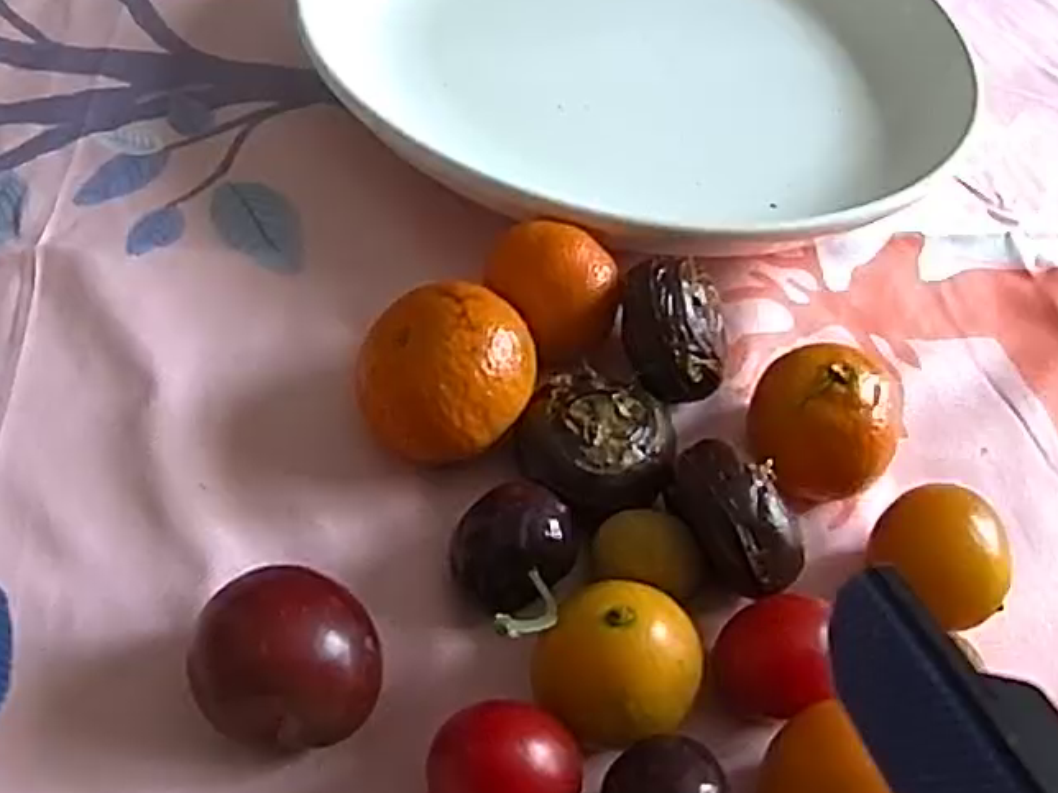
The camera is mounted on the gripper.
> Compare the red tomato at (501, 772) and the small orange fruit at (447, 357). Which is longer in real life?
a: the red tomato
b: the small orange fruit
b
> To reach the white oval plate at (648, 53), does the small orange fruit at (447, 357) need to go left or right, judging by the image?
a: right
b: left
a
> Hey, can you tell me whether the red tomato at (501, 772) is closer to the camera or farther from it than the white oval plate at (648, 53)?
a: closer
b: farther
a
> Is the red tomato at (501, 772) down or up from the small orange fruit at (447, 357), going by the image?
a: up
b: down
b
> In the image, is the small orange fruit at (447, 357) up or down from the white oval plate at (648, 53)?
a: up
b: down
b
